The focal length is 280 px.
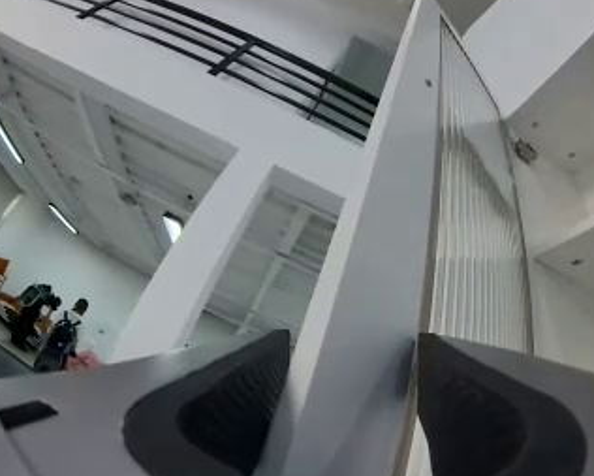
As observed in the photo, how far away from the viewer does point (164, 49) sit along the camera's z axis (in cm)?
202.6

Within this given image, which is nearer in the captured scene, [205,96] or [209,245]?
[209,245]

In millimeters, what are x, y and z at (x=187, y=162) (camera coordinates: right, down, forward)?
(-963, -624, 2384)

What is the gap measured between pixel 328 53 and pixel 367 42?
0.74m

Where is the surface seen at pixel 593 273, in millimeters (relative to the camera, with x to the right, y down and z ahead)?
(388, 65, 259)

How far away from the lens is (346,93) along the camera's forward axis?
2415mm

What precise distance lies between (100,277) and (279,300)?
404.8 centimetres

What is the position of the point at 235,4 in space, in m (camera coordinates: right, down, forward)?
(-0.845, -2.702, 2.732)

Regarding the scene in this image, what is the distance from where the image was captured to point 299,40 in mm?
2818

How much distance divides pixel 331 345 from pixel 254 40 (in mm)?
2886

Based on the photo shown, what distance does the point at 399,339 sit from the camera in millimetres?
101

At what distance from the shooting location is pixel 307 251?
2.82m

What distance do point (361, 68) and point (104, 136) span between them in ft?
10.76

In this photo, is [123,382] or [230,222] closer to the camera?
[123,382]

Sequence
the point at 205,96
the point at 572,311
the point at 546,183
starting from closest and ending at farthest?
the point at 572,311 < the point at 546,183 < the point at 205,96

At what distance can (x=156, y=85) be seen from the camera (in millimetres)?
1586

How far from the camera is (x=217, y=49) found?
6.998 feet

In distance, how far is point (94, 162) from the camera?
262.6 cm

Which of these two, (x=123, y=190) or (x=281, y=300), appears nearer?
(x=123, y=190)

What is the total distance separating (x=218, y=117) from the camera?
5.255 ft

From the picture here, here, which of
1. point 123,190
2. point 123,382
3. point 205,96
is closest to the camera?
point 123,382

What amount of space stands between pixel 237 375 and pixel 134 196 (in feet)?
10.54

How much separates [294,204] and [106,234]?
16.173ft
